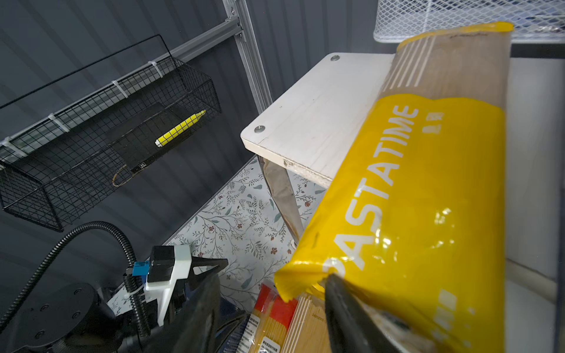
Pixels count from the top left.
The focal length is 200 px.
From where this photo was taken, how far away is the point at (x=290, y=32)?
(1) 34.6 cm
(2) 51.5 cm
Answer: (2) 51.5 cm
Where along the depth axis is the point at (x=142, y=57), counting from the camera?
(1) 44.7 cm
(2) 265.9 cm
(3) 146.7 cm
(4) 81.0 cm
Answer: (1) 44.7 cm
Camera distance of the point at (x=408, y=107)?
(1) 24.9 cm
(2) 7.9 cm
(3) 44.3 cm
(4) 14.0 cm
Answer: (4) 14.0 cm
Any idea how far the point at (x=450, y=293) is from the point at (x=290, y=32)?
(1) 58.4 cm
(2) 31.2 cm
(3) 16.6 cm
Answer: (1) 58.4 cm
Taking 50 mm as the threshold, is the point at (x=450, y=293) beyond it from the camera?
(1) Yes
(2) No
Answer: (1) Yes
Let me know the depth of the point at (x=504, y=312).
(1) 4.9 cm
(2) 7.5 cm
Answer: (2) 7.5 cm
